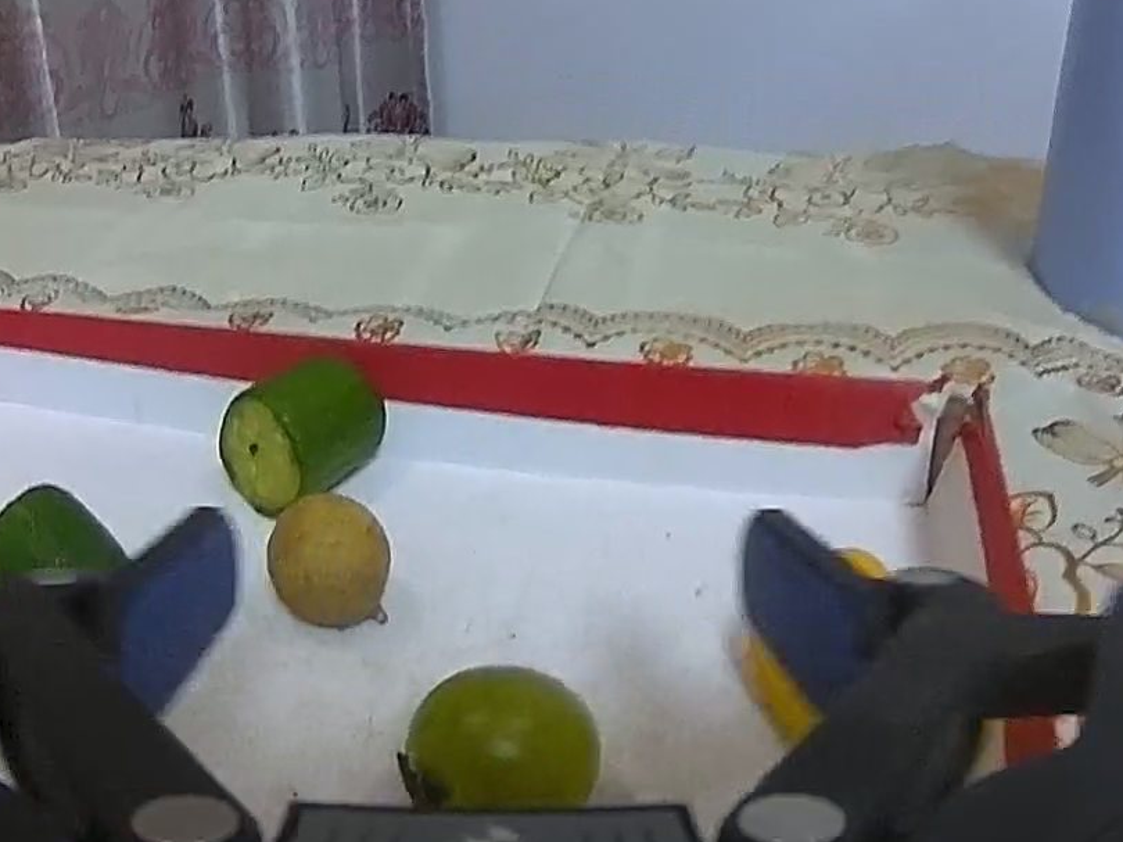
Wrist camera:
Operator: Width of the tan round fruit at (330, 548) please. [cm]
Robot: 2.7
Operator: How do the tray and the tan round fruit at (330, 548) compare, which is closer to the camera?
Robot: tan round fruit
Operator: how far between the tray at (562, 511) and the tan round fruit at (330, 548)
[cm]
Robot: 7.0
